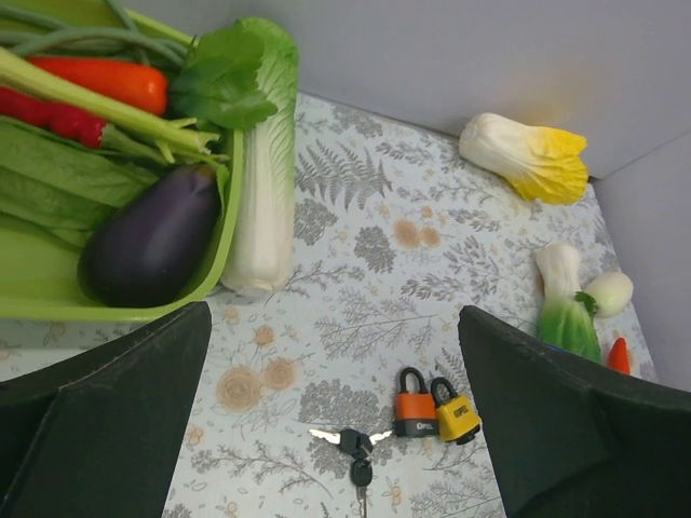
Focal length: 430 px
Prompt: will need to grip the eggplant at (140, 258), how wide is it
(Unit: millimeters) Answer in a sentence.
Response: A gripper closing on the eggplant at (140, 258) needs an opening of about 73 millimeters.

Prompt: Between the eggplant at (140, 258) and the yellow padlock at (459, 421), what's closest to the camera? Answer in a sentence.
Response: For the eggplant at (140, 258) versus the yellow padlock at (459, 421), closer to the camera is the eggplant.

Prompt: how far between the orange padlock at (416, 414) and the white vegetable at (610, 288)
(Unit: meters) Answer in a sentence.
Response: Measured point to point, the orange padlock at (416, 414) and the white vegetable at (610, 288) are 0.422 meters apart.

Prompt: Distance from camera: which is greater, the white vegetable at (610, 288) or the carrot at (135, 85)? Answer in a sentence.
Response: Ranking the white vegetable at (610, 288) and the carrot at (135, 85) by depth, the farther comes out as the white vegetable.

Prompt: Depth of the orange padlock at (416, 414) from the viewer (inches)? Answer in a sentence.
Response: From where the picture was taken, the orange padlock at (416, 414) is about 16.9 inches away.

